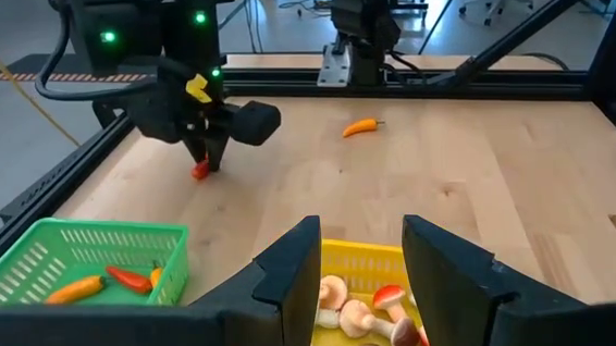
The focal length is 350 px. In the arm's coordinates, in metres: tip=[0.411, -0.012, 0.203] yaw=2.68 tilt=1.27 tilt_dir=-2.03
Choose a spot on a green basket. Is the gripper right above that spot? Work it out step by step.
Green basket: pixel (63, 250)
Spot straight below the gripper: below the picture
Error right in the picture ≈ -0.274 m
Error up in the picture ≈ 0.153 m
Picture right, in the arm's axes = (cos(yaw), sin(yaw)) = (cos(2.68), sin(2.68)) = (-0.895, 0.445)
Picture up, in the arm's axes = (-sin(yaw), cos(yaw)) = (-0.445, -0.895)
Move = error right × picture right + error up × picture up = -0.274 × (-0.895, 0.445) + 0.153 × (-0.445, -0.895) = (0.177, -0.259) m
Goal = tip + move = (0.411, -0.012) + (0.177, -0.259) = (0.588, -0.271) m
Length of the move = √(0.177² + (-0.259)²) = 0.314 m
Lined up (within 0.02 m)? 0.314 ≥ 0.02, so no
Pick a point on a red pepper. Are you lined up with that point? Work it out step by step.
Red pepper: pixel (136, 282)
Spot straight below the gripper: below the picture
Error right in the picture ≈ -0.191 m
Error up in the picture ≈ 0.122 m
Picture right, in the arm's axes = (cos(yaw), sin(yaw)) = (cos(2.68), sin(2.68)) = (-0.895, 0.445)
Picture up, in the arm's axes = (-sin(yaw), cos(yaw)) = (-0.445, -0.895)
Move = error right × picture right + error up × picture up = -0.191 × (-0.895, 0.445) + 0.122 × (-0.445, -0.895) = (0.117, -0.194) m
Goal = tip + move = (0.411, -0.012) + (0.117, -0.194) = (0.528, -0.206) m
Length of the move = √(0.117² + (-0.194)²) = 0.227 m
Lined up (within 0.02 m)? 0.227 ≥ 0.02, so no
